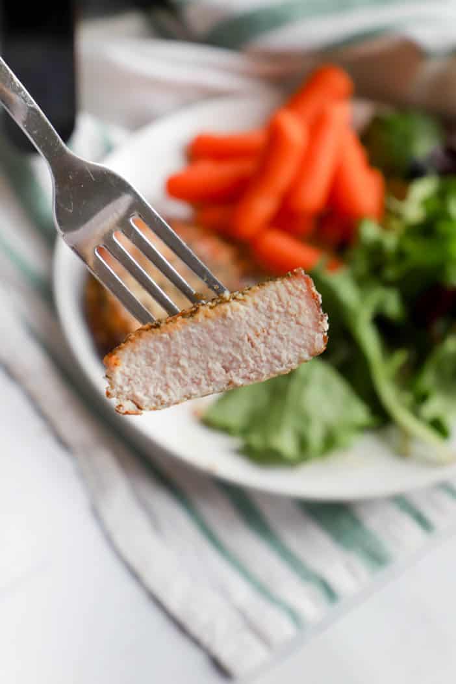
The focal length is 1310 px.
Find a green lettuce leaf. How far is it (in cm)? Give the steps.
Pixel: (292, 415)
Edge pixels: (205, 422), (367, 407)
Size in pixels = √((367 − 205)² + (422 − 407)²) = 163 px
Physical size ≈ 5.5 cm
Distance from the camera = focal length × physical size / size in pixels = 1310 × 5.5 / 163 = 44.2 cm
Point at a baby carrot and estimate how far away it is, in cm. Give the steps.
Pixel: (271, 175)
Edge pixels: (244, 238), (295, 115)
Size in pixels = √((295 − 244)² + (238 − 115)²) = 133 px
Physical size ≈ 5.0 cm
Distance from the camera = focal length × physical size / size in pixels = 1310 × 5.0 / 133 = 49.2 cm
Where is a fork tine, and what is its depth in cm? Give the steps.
Pixel: (180, 248)
Edge pixels: (141, 202), (224, 294)
Size in pixels = √((224 − 141)² + (294 − 202)²) = 124 px
Physical size ≈ 3.0 cm
Distance from the camera = focal length × physical size / size in pixels = 1310 × 3.0 / 124 = 31.7 cm
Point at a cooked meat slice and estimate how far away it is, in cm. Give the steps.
Pixel: (219, 345)
Edge pixels: (106, 390), (320, 308)
Size in pixels = √((320 − 106)² + (390 − 308)²) = 229 px
Physical size ≈ 5.5 cm
Distance from the camera = focal length × physical size / size in pixels = 1310 × 5.5 / 229 = 31.5 cm
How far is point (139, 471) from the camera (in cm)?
44.3
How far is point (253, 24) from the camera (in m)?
0.523
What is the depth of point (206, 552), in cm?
43.1
